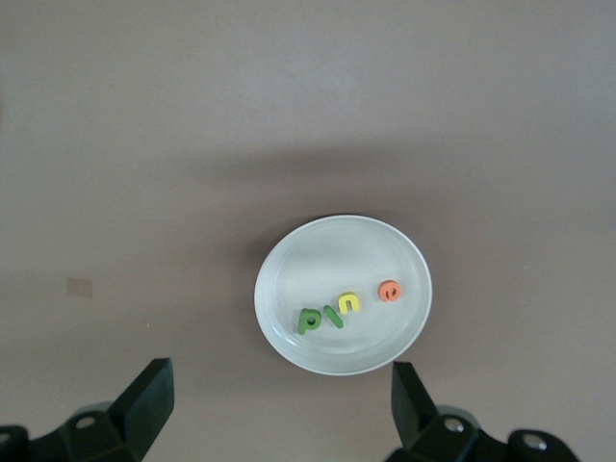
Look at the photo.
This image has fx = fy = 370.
> is the point at (445, 214) behind the point at (335, 392) depth-wise
(yes/no)
No
> Give the depth of the point at (335, 120) relative to the camera. Reply in plain English.
Along the camera's viewing axis, the point at (335, 120) is 38.7 centimetres out.
> Give the depth of the point at (112, 67) relative to the camera. Reply in plain English.
The camera sees the point at (112, 67) at a depth of 36.9 centimetres.
> i need the depth for the point at (489, 166)
Reply in plain English.
The depth of the point at (489, 166) is 40.2 centimetres.
> I need to know if the point at (337, 132) is closer than 20 centimetres to the camera. (yes/no)
No
